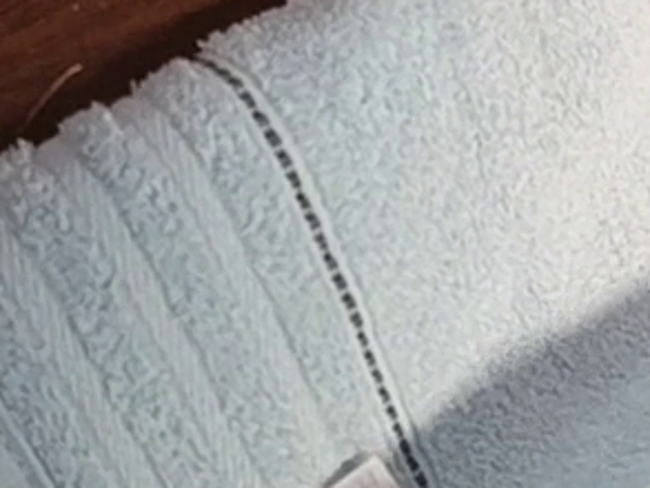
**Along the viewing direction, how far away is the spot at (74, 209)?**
Its depth is about 0.120 m.

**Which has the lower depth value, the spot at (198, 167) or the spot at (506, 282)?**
Closer: the spot at (198, 167)

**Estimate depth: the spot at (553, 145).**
0.162 m or so.

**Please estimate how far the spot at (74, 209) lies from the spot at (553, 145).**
Close to 0.103 m.

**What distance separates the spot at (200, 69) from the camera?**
Looks like 0.132 m.

